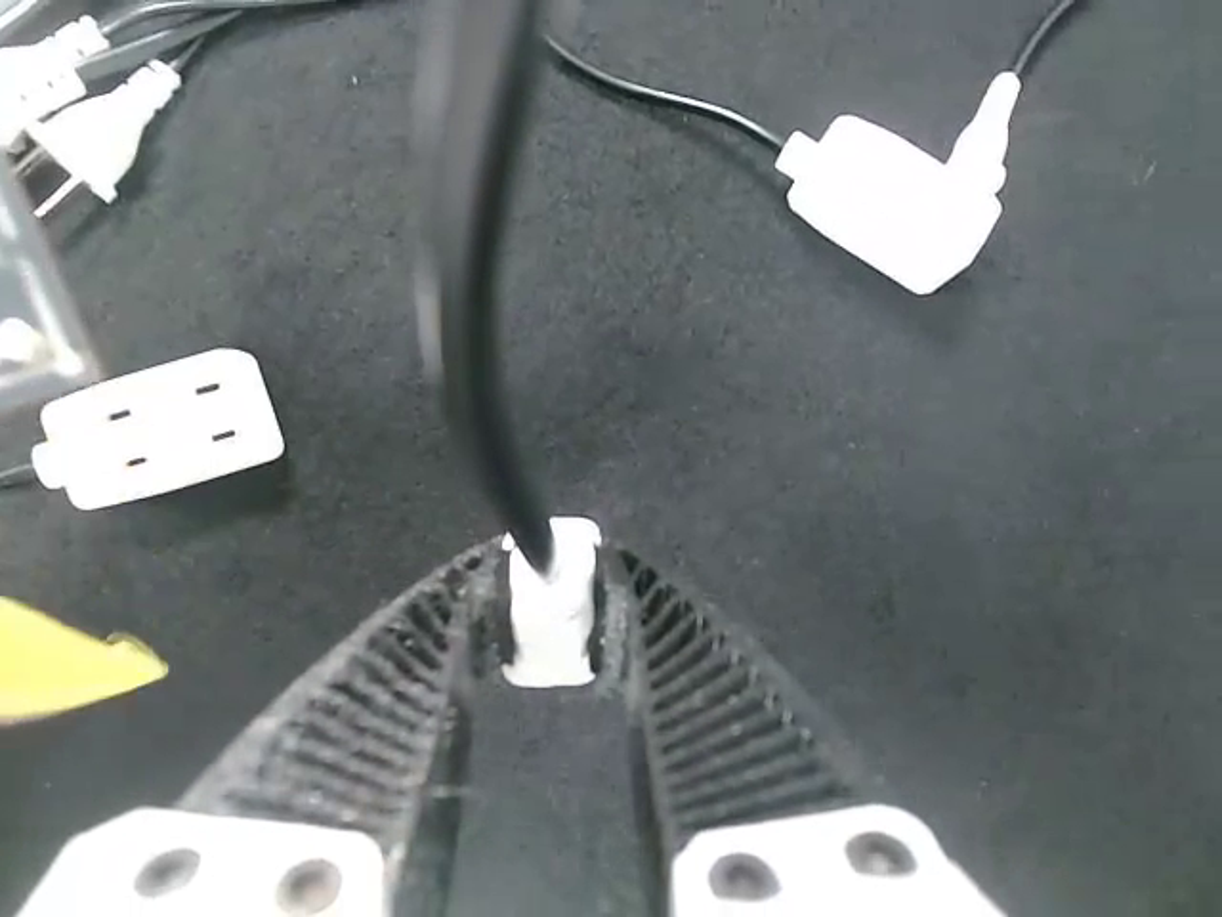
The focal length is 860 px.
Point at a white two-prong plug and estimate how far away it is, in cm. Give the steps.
Pixel: (550, 646)
Edges: (510, 601), (592, 601)
Size in the image = 592 - 510 = 82 px
Actual size ≈ 1.2 cm
Depth = focal length · actual size / size in the image = 860 · 1.2 / 82 = 12.6 cm
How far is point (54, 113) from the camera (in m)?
0.223
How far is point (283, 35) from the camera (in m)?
0.240
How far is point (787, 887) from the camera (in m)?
0.073
